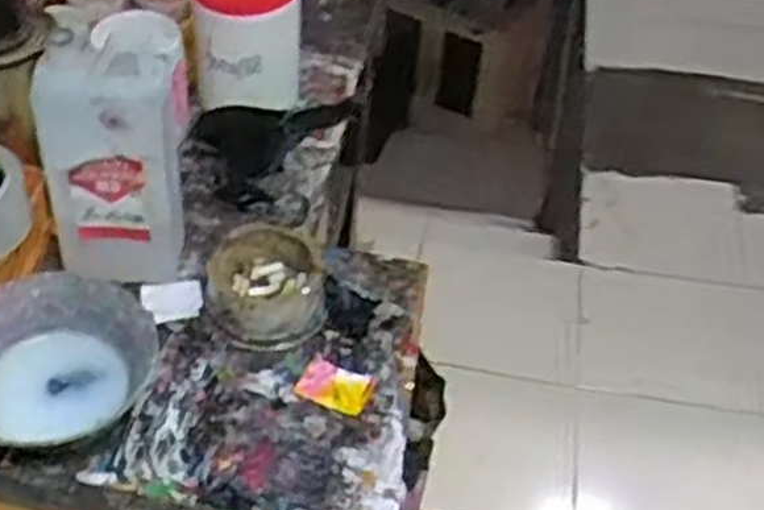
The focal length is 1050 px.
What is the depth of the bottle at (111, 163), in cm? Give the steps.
Opposite edges: (123, 11), (123, 283)
Physical span ≈ 21.2 cm
Apparent span = 283 − 11 = 272 px
Distance = focal length × physical span / apparent span = 1050 × 21.2 / 272 = 81.8 cm
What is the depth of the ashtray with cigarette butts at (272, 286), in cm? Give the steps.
Opposite edges: (263, 222), (263, 350)
Physical span ≈ 10.2 cm
Apparent span = 350 − 222 = 128 px
Distance = focal length × physical span / apparent span = 1050 × 10.2 / 128 = 83.7 cm
